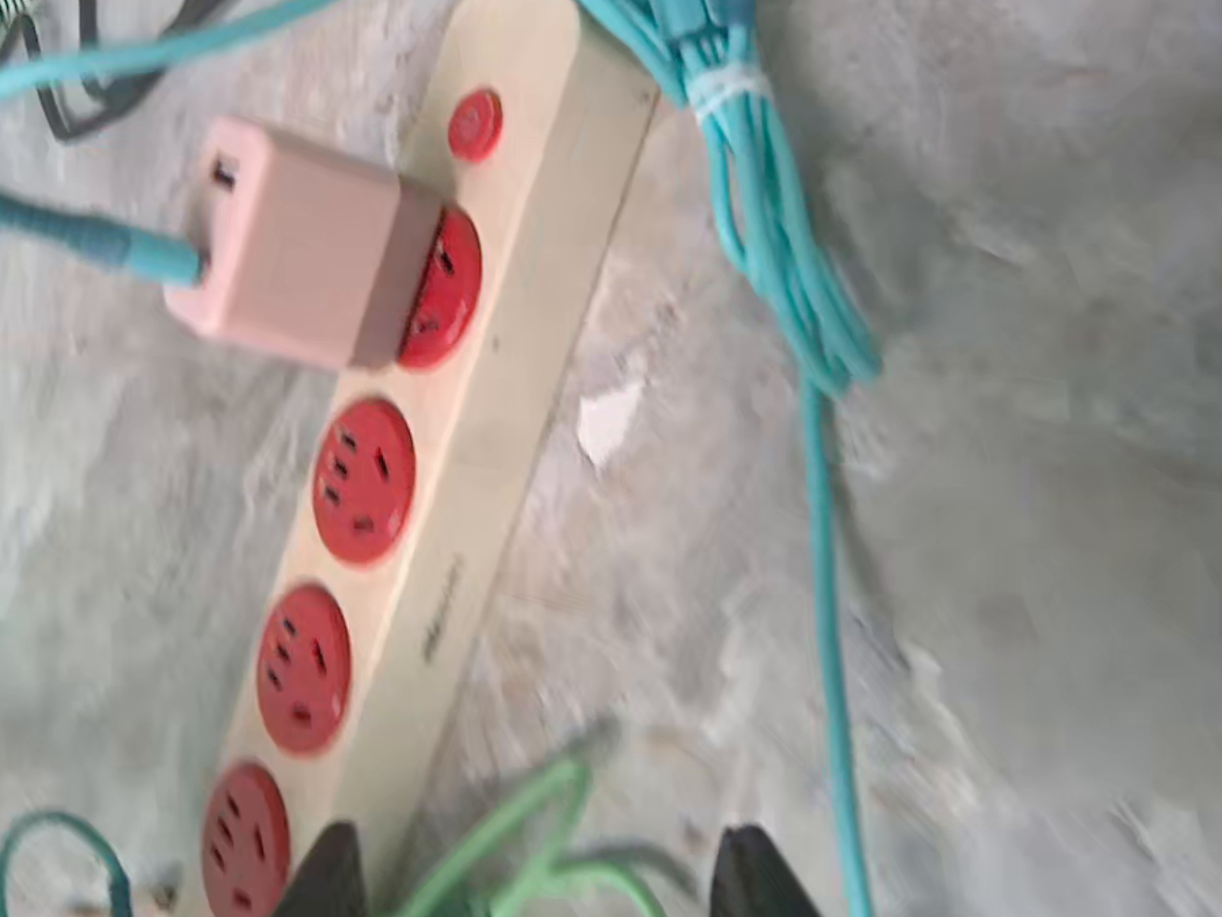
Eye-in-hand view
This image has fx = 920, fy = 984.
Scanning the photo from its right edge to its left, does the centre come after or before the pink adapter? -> Before
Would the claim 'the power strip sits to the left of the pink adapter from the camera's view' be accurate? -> No
